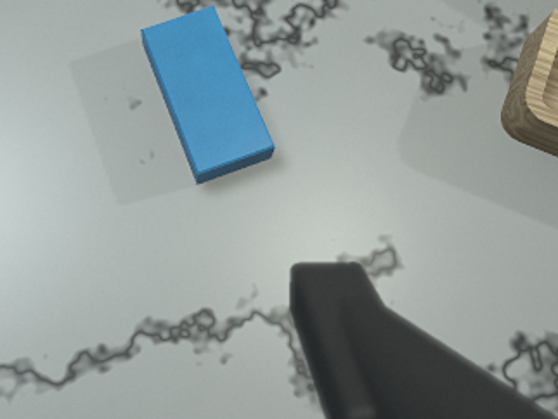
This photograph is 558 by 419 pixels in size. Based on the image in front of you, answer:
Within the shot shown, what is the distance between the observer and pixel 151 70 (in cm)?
35.1

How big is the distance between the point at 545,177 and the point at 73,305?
0.748 feet

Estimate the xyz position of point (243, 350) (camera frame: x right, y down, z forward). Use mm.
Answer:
(-17, 62, 326)

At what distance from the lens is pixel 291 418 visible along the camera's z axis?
0.32 m

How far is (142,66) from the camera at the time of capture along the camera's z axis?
351mm

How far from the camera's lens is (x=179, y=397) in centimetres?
31.9

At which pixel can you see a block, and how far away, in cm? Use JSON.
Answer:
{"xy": [207, 94], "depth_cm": 33.1}

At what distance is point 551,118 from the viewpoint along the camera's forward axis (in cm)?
33.9

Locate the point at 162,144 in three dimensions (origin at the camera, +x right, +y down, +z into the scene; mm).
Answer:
(-56, -31, 343)

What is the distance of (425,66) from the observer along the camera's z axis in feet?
1.21

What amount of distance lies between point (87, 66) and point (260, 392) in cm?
17.5

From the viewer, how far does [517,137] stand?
36.2cm

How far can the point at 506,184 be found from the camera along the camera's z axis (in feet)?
1.18
